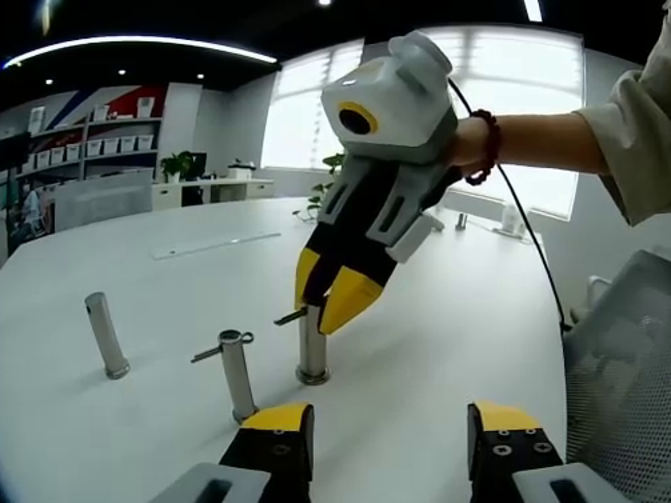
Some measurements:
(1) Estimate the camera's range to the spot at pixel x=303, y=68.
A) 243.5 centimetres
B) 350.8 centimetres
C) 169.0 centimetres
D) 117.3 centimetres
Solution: B
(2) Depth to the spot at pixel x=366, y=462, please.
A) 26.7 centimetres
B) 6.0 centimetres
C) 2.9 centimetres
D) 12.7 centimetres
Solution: D
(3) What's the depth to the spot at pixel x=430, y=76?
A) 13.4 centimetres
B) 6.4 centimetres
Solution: A
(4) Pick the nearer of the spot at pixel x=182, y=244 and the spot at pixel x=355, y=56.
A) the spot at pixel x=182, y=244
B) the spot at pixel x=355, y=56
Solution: A
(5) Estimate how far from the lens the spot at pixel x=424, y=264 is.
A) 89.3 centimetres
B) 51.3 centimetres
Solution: B
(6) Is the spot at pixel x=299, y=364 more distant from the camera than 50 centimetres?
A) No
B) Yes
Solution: A
